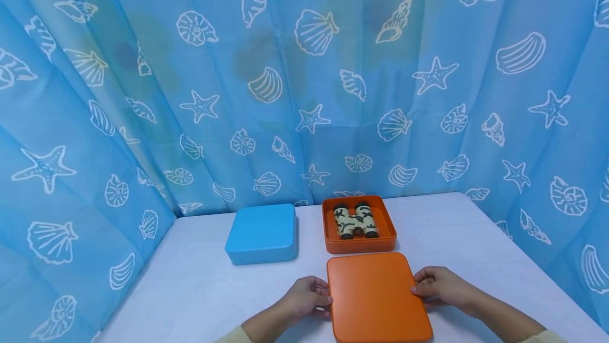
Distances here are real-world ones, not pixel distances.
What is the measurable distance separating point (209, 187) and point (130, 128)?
0.988ft

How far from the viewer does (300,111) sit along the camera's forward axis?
2.072 ft

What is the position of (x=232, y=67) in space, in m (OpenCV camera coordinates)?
(-0.164, -0.287, 0.582)

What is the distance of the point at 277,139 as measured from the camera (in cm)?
69.2

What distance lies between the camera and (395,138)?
0.683 metres

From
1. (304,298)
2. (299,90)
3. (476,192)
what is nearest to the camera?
(304,298)

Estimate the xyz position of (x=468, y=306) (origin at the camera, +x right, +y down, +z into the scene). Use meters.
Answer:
(0.294, 0.257, 0.409)

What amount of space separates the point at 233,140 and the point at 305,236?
1.244 ft

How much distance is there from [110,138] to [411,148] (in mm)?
806

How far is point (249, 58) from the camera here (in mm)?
563

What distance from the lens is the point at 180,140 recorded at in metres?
0.715

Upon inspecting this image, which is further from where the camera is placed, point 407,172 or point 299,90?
point 407,172

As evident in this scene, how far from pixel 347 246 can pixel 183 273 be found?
17.54 inches

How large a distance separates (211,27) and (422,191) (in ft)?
2.625

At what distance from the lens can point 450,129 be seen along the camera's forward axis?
2.173ft

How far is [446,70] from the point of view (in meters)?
0.582

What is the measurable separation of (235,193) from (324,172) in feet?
1.038

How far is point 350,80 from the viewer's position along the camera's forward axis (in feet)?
1.921

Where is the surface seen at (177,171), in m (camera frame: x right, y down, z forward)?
(-0.401, -0.004, 0.779)

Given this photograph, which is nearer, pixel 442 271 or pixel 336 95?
pixel 442 271

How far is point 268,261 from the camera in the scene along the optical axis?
0.631 meters

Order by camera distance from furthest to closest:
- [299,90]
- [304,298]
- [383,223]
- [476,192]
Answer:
[476,192], [383,223], [299,90], [304,298]

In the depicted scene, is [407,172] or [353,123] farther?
[407,172]
